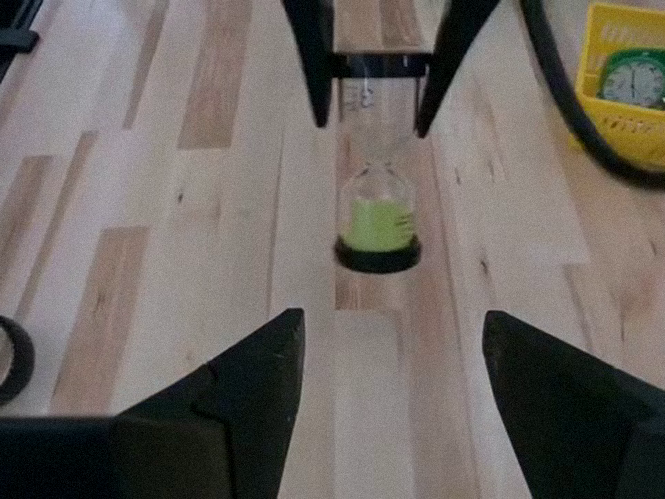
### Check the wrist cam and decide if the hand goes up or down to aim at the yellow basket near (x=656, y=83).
up

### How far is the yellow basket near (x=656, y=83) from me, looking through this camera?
roughly 12.8 inches

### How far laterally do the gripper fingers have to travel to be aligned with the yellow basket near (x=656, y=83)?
8.3 inches right

